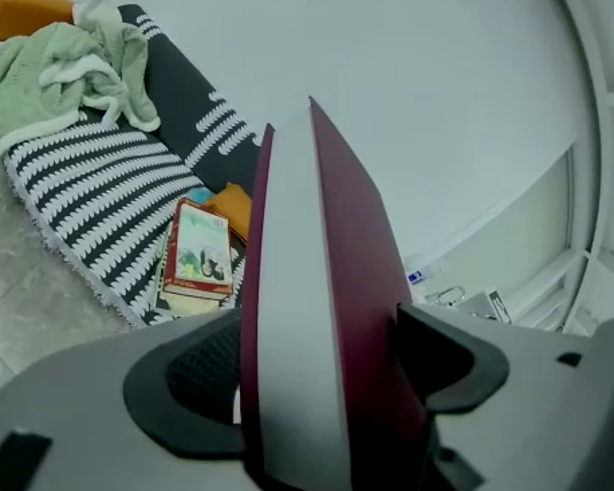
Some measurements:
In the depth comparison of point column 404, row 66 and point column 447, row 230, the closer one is point column 404, row 66.
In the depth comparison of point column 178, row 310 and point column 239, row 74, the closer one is point column 178, row 310.
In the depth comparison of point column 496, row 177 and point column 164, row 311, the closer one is point column 164, row 311.
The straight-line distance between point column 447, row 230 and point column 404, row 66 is 89 centimetres.
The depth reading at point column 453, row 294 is 118 centimetres.
